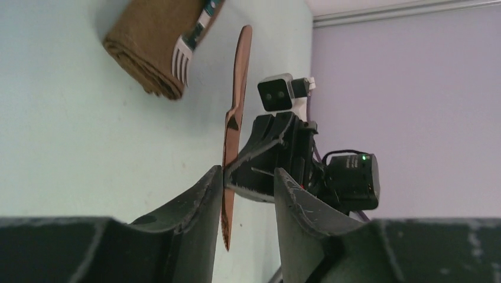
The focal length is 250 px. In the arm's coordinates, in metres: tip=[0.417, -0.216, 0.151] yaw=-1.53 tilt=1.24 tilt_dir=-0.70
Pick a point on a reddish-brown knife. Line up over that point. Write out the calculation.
Reddish-brown knife: at (234, 114)
Where the gripper would land: (100, 155)
Offset right in the picture ≈ 0.068 m
Offset up in the picture ≈ 0.034 m
Picture right, in the arm's axes = (cos(yaw), sin(yaw)) = (cos(-1.53), sin(-1.53)) = (0.041, -0.999)
Picture up, in the arm's axes = (-sin(yaw), cos(yaw)) = (0.999, 0.041)
Move = offset right * picture right + offset up * picture up = 0.068 * (0.041, -0.999) + 0.034 * (0.999, 0.041) = (0.037, -0.067) m
Target = tip + move = (0.417, -0.216) + (0.037, -0.067) = (0.454, -0.283) m
Length of the move = sqrt(0.037^2 + (-0.067)^2) = 0.077 m
Lined up already (within 0.02 m)? 0.077 >= 0.02, so no
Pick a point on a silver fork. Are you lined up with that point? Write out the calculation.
Silver fork: at (186, 43)
Where the gripper would land: (100, 155)
Offset right in the picture ≈ 0.094 m
Offset up in the picture ≈ 0.111 m
Picture right, in the arm's axes = (cos(yaw), sin(yaw)) = (cos(-1.53), sin(-1.53)) = (0.041, -0.999)
Picture up, in the arm's axes = (-sin(yaw), cos(yaw)) = (0.999, 0.041)
Move = offset right * picture right + offset up * picture up = 0.094 * (0.041, -0.999) + 0.111 * (0.999, 0.041) = (0.115, -0.089) m
Target = tip + move = (0.417, -0.216) + (0.115, -0.089) = (0.532, -0.305) m
Length of the move = sqrt(0.115^2 + (-0.089)^2) = 0.145 m
Lined up (within 0.02 m)? 0.145 >= 0.02, so no
